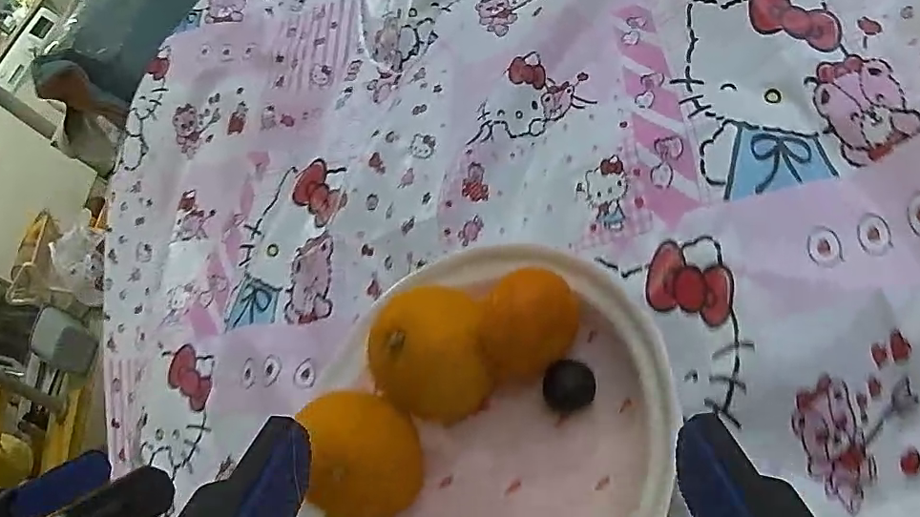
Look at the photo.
> left or right: which way does the Hello Kitty cloth located at (879, 42) go to reach the smaller orange located at (529, 326)?
left
> Is the smaller orange located at (529, 326) wider than a width of 1.9 centimeters? (yes/no)
Yes
> With respect to the picture, does the smaller orange located at (529, 326) head down or up to reach the Hello Kitty cloth located at (879, 42)?
up
